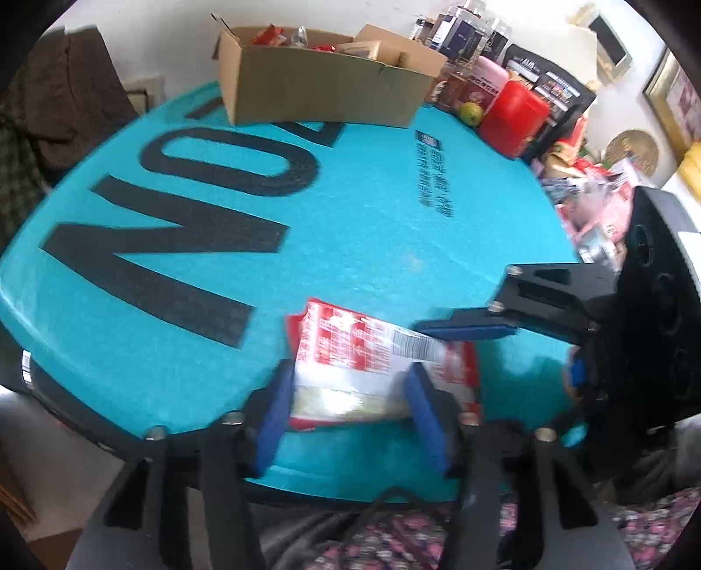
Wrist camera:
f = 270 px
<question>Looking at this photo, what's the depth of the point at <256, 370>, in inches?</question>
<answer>4.7 inches</answer>
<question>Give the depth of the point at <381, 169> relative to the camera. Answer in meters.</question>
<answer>0.232 meters</answer>
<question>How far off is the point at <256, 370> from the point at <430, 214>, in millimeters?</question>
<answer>186 millimeters</answer>
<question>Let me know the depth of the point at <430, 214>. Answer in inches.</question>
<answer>8.7 inches</answer>
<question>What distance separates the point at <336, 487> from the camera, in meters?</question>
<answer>0.101 meters</answer>
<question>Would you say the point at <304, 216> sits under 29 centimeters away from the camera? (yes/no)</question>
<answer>yes</answer>
